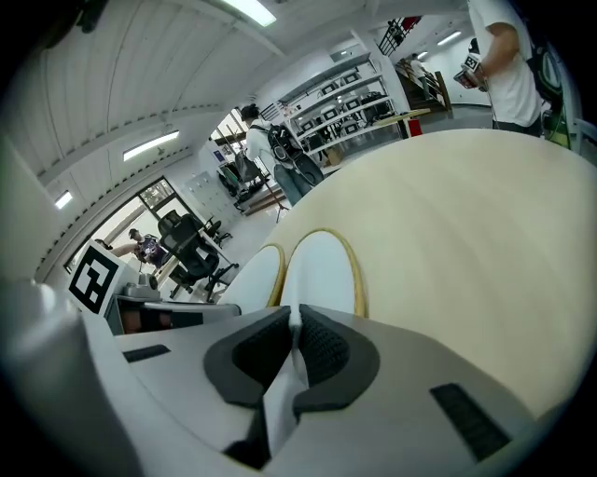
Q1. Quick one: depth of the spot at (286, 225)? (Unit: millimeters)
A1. 357 millimeters.

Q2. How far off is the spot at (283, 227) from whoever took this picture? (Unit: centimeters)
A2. 36.1 centimeters.

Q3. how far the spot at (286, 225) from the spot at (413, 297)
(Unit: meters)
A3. 0.297 meters.

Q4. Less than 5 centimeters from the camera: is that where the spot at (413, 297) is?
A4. Nope.

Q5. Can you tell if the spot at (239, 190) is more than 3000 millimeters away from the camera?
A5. Yep.

